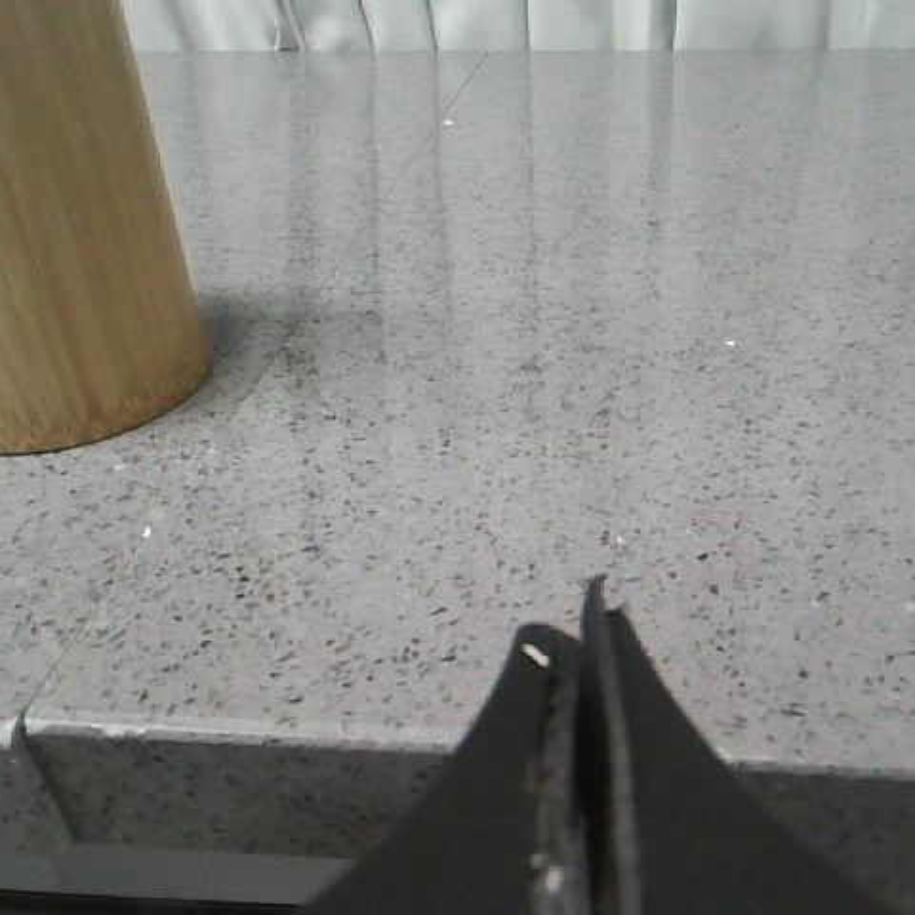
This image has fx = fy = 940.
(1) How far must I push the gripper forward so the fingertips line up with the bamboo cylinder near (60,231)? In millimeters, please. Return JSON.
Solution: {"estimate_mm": 141}
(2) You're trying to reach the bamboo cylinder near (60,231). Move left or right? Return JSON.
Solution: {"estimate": "left"}
